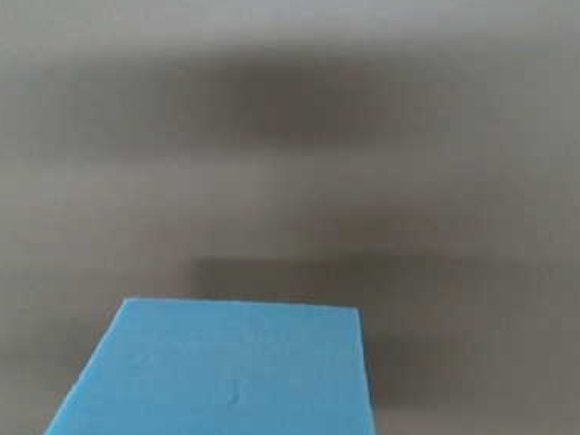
* **which nearer pixel x=535, y=58 or pixel x=361, y=426:** pixel x=361, y=426
* **camera distance difference pixel x=557, y=397 vs pixel x=180, y=79 (metres):** 0.037
* **camera range to pixel x=242, y=397 (metres):** 0.122
* **estimated depth of pixel x=56, y=291 (metres):** 0.211
* **measured depth of pixel x=95, y=222 (metres):** 0.200
